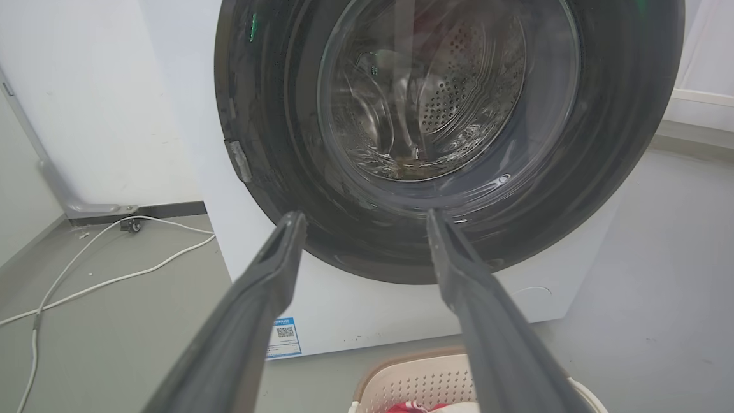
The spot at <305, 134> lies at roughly 35 cm from the camera.
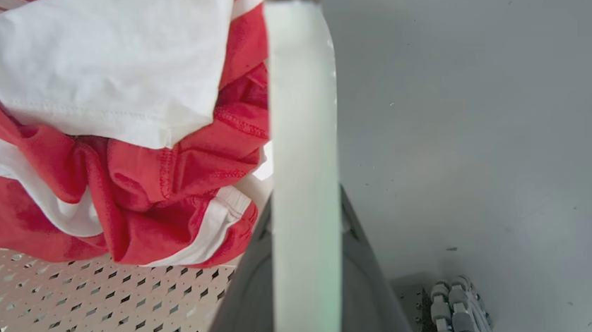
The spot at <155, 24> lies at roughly 19 cm from the camera.
